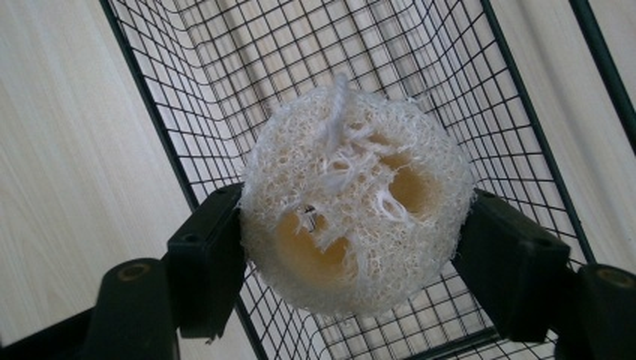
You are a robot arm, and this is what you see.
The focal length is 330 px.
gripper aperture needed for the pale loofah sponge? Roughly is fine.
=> I'd estimate 2 inches.
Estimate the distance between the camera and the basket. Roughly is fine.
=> Maybe 9 inches.
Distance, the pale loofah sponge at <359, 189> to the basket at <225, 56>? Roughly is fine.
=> Approximately 7 inches.
